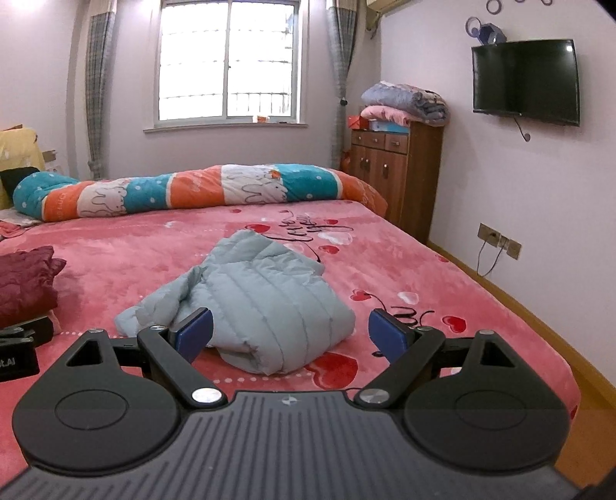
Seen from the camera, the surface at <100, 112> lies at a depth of 1.79 meters.
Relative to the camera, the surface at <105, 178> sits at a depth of 1.97 meters.
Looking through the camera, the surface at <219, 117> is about 2.25 meters away.
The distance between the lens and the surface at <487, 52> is 0.89 meters.
